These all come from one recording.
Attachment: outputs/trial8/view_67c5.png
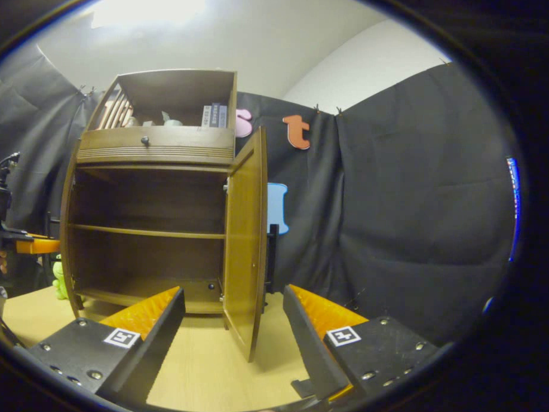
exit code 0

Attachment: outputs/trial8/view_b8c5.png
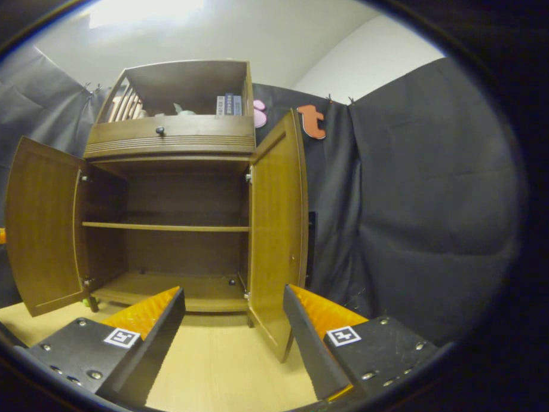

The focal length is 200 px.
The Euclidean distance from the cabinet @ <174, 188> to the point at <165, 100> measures 25.7 inches.
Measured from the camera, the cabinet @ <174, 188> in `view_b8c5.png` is 30.0 inches away.
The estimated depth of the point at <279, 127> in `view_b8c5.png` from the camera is 13.5 inches.
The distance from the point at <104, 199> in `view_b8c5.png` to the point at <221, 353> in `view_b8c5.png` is 28.1 inches.
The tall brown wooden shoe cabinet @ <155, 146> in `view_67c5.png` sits 19.6 inches from the camera.
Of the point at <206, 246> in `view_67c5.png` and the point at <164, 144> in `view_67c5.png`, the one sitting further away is the point at <206, 246> in `view_67c5.png`.
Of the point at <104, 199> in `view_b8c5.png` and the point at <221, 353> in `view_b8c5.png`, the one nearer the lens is the point at <221, 353> in `view_b8c5.png`.
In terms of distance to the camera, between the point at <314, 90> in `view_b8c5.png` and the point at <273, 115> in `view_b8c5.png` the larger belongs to the point at <314, 90> in `view_b8c5.png`.
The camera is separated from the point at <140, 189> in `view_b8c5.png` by 27.6 inches.
